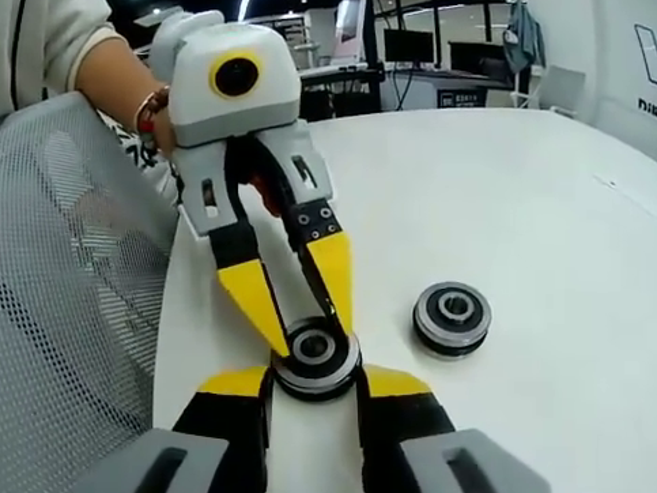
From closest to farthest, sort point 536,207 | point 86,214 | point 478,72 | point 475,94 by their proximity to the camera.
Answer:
point 86,214
point 536,207
point 475,94
point 478,72

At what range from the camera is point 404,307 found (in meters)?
0.166

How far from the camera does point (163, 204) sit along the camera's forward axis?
11.27 inches

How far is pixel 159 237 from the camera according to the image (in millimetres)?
250

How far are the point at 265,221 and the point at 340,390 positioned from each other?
7.08 inches

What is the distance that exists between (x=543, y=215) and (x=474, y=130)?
32.1 centimetres

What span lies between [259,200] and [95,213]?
16.8 centimetres

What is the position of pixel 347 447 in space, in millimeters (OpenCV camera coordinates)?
(10, 87, 103)

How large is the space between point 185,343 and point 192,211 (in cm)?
8.1

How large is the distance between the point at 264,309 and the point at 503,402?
4.94 inches

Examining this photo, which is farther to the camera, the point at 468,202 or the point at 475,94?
the point at 475,94

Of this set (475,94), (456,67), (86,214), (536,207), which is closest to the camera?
(86,214)

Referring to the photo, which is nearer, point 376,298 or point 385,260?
point 376,298

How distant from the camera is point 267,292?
124 millimetres

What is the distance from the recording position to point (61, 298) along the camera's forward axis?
0.114 meters

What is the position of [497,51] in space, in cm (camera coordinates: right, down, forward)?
(179.3, -194.4, 206.5)

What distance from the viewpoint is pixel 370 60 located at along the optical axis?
66.5cm

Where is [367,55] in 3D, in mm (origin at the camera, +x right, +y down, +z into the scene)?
(119, -517, 656)

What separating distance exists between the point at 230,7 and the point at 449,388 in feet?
18.043

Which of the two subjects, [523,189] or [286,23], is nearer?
[523,189]

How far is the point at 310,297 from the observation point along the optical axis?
181 mm

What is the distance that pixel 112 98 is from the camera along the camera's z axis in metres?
0.207

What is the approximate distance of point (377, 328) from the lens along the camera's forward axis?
6.14 inches
